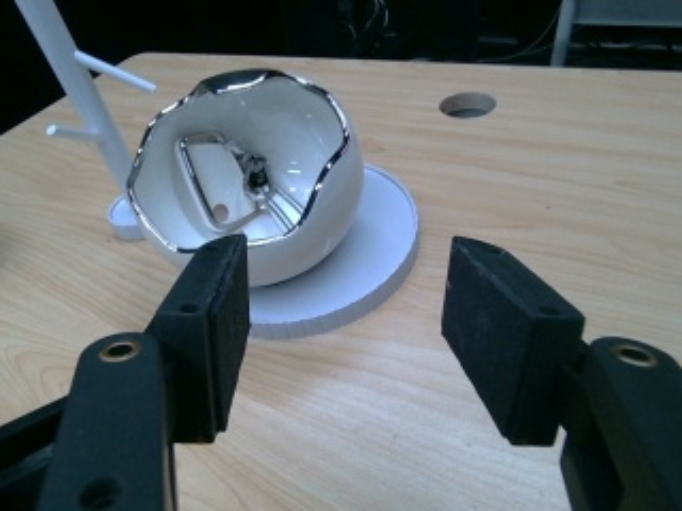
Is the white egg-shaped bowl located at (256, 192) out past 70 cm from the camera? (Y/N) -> N.
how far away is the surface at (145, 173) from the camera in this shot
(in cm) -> 27.5 cm.
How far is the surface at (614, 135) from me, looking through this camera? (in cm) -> 36.6 cm.
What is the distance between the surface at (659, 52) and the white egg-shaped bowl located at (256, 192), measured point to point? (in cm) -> 192.5 cm.
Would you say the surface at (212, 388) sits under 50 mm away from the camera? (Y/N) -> N.
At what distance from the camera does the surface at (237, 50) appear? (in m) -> 1.458 m.
